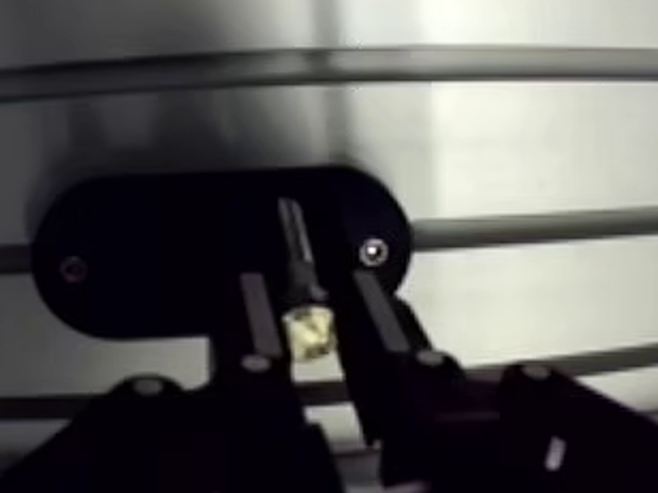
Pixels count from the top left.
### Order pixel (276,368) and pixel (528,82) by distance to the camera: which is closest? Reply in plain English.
Pixel (276,368) and pixel (528,82) differ in depth, and the closer of them is pixel (276,368).

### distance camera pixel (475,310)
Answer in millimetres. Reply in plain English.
Seen from the camera, pixel (475,310) lies at a depth of 251 millimetres.

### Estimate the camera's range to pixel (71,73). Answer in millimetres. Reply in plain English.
Pixel (71,73) has a depth from the camera of 207 millimetres.

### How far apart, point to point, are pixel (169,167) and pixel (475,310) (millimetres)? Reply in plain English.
The real-world distance between pixel (169,167) and pixel (475,310) is approximately 103 millimetres.

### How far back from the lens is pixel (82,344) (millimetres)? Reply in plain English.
Pixel (82,344) is at a depth of 231 millimetres.

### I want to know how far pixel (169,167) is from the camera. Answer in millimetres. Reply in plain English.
The range from the camera to pixel (169,167) is 217 millimetres.

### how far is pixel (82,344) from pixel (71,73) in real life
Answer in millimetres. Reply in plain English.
The actual distance between pixel (71,73) and pixel (82,344) is close to 79 millimetres.

